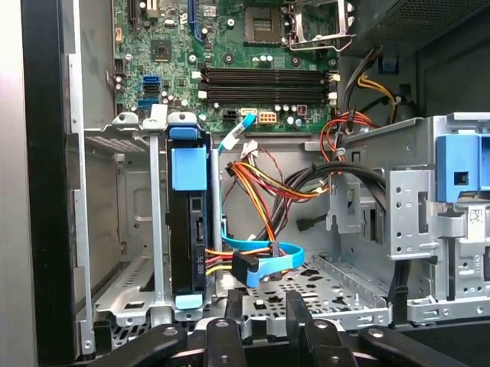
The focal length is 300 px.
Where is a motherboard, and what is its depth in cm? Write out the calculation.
Pixel: (217, 59)
Endpoints: (115, 66), (336, 66)
Size in pixels = 336 − 115 = 221 px
Real size ≈ 24.0 cm
Distance = focal length × real size ÷ size in pixels = 300 × 24.0 ÷ 221 = 32.6 cm
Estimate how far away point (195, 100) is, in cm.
32.5
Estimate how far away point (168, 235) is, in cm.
19.3
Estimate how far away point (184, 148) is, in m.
0.187
